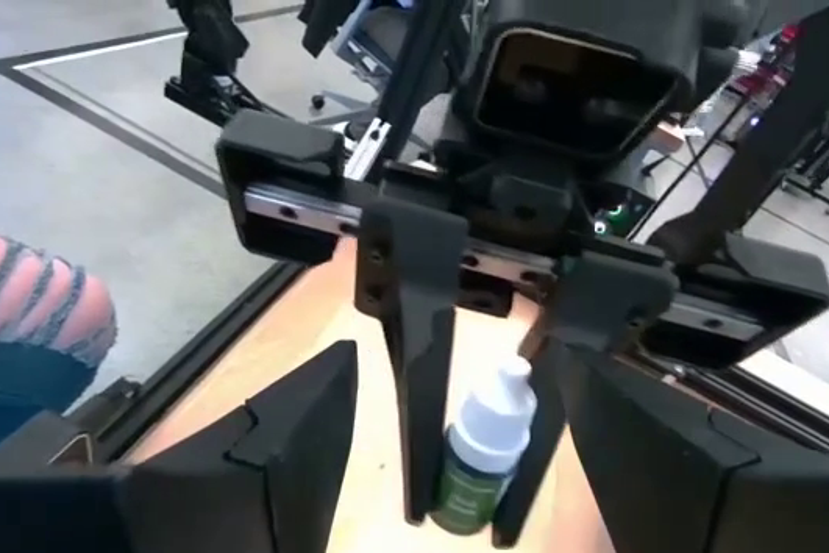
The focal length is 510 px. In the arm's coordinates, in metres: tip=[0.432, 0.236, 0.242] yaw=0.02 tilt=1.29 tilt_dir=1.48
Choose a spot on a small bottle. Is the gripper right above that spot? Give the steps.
Small bottle: pixel (487, 438)
Where the gripper would land: (426, 426)
Error right in the picture ≈ 0.009 m
Error up in the picture ≈ -0.009 m
Picture right, in the arm's axes = (cos(yaw), sin(yaw)) = (cos(0.02), sin(0.02)) = (1.000, 0.020)
Picture up, in the arm's axes = (-sin(yaw), cos(yaw)) = (-0.020, 1.000)
Move = error right · picture right + error up · picture up = 0.009 · (1.000, 0.020) + (-0.009) · (-0.020, 1.000) = (0.009, -0.009) m
New position = tip + move = (0.432, 0.236) + (0.009, -0.009) = (0.441, 0.227) m
Distance to move = √(0.009² + (-0.009)²) = 0.013 m
Lined up (within 0.02 m)? 0.013 < 0.02, so yes
